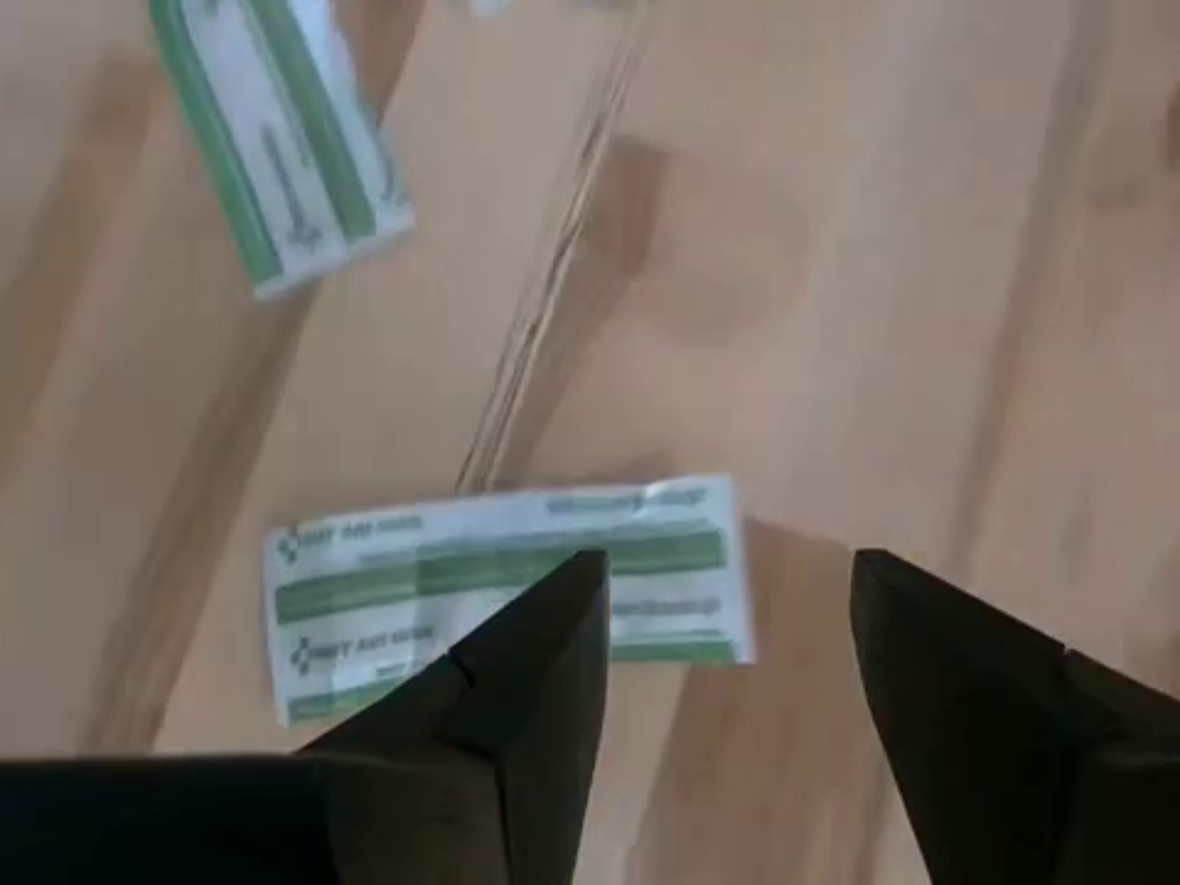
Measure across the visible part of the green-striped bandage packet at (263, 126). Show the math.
Real span ≈ 3.1 cm
Edge pixels: (201, 152), (354, 91)
Apparent span = √((354 − 201)² + (152 − 91)²) = 165 px
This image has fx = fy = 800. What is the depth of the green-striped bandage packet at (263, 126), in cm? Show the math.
Distance = focal length × real span / apparent span = 800 × 3.1 / 165 = 15.0 cm
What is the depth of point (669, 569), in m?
0.141
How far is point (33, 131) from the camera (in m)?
0.152
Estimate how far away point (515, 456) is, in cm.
14.5
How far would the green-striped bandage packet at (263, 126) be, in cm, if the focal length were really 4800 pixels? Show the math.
Distance = focal length × real span / apparent span = 4800 × 3.1 / 165 = 90.2 cm
